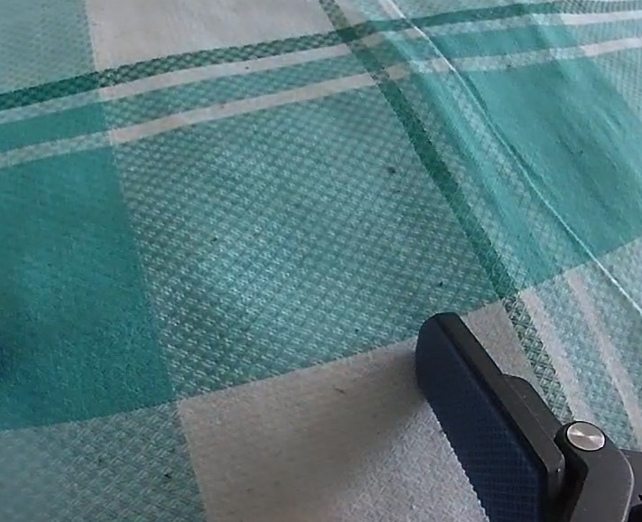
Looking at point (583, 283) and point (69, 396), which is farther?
point (583, 283)

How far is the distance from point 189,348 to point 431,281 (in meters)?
0.058

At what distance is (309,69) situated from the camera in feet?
0.526

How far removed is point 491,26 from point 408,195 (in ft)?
0.290

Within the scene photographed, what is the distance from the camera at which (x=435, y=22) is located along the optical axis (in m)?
0.180

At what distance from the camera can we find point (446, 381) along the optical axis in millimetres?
106

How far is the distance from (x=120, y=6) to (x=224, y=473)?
14.8 centimetres

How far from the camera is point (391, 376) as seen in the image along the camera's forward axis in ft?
0.393

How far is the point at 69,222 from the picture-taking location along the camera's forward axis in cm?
12.4

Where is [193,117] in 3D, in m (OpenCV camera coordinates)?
(-0.034, -0.039, 0.145)

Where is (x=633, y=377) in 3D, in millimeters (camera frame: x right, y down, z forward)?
(83, 33, 128)

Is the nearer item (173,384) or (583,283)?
(173,384)

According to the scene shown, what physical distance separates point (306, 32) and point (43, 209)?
0.100 m

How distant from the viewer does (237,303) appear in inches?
4.80

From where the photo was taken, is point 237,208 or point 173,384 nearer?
point 173,384

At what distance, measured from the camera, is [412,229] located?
0.455 feet

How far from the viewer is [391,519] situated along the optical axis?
0.346 feet

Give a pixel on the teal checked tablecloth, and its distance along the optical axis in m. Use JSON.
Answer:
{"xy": [209, 126], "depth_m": 0.144}
